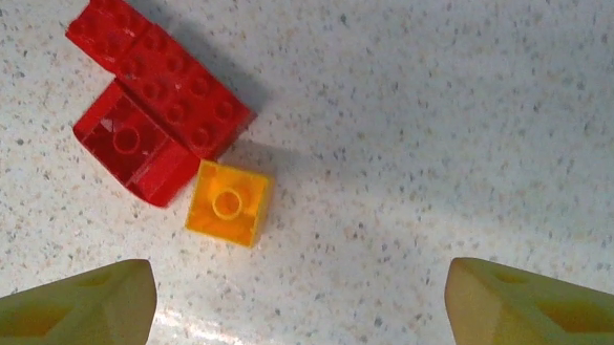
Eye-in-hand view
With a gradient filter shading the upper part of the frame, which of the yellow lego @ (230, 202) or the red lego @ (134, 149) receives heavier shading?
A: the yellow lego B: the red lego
B: the red lego
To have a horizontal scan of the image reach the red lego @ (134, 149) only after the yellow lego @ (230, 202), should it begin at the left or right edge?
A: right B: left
A: right
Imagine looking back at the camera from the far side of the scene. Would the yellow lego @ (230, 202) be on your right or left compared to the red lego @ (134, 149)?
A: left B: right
A: left
